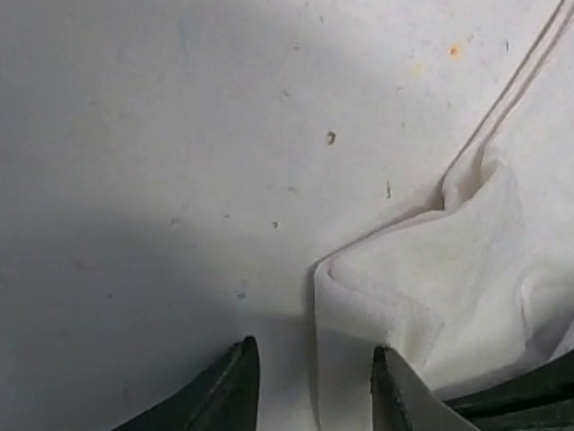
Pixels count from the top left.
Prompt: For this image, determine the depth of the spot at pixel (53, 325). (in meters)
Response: It's roughly 0.120 m from the lens.

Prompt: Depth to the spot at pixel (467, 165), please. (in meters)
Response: 0.180 m.

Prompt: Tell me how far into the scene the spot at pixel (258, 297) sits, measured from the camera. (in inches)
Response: Estimated at 5.8 in.

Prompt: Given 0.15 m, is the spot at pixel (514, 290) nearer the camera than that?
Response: no

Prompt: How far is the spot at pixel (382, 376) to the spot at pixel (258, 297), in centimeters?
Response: 4.1 cm or so.

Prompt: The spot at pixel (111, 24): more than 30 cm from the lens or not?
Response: no

